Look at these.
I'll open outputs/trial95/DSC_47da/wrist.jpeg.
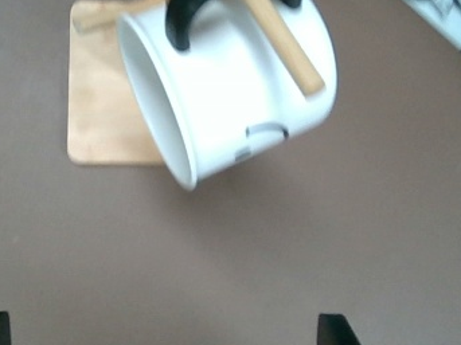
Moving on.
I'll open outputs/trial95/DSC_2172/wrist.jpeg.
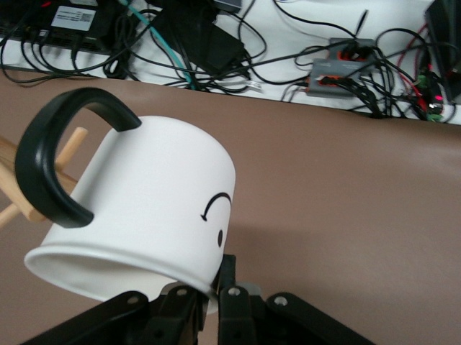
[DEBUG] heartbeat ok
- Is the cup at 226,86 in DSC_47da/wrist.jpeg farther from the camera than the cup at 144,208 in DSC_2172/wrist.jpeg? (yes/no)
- yes
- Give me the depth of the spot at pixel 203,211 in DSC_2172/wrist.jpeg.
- about 13.8 cm
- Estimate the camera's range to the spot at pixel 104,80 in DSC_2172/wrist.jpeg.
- about 53.8 cm
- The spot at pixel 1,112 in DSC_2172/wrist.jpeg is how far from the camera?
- about 51.3 cm
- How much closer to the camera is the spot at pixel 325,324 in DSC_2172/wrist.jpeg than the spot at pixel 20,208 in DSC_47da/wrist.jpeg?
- 38.5 cm
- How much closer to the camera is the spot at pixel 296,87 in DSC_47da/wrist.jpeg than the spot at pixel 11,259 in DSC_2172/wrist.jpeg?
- 18.9 cm
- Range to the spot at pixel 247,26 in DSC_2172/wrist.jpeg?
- about 60.7 cm
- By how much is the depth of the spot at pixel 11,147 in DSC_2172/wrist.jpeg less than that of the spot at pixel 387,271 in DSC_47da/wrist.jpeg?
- 37.6 cm
